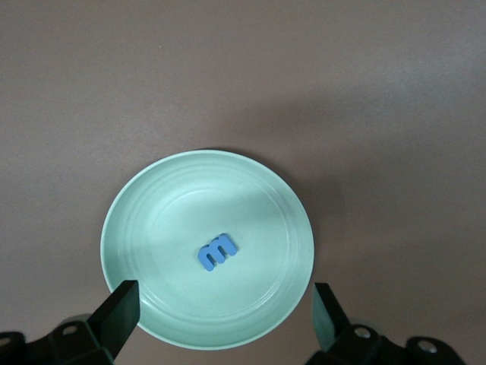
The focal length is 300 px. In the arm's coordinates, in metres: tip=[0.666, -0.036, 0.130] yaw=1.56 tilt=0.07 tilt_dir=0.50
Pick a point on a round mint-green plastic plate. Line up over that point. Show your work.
Round mint-green plastic plate: at (193, 197)
Spot straight below the gripper: (230, 229)
Offset right in the image ≈ -0.035 m
Offset up in the image ≈ 0.033 m
Image right, in the arm's axes = (cos(yaw), sin(yaw)) = (cos(1.56), sin(1.56)) = (0.011, 1.000)
Image up, in the arm's axes = (-sin(yaw), cos(yaw)) = (-1.000, 0.011)
Move = offset right * image right + offset up * image up = -0.035 * (0.011, 1.000) + 0.033 * (-1.000, 0.011) = (-0.033, -0.035) m
Goal = tip + move = (0.666, -0.036) + (-0.033, -0.035) = (0.633, -0.071) m
Length of the move = sqrt((-0.033)^2 + (-0.035)^2) = 0.048 m
Lined up to begin with (within 0.02 m)? 0.048 >= 0.02, so no
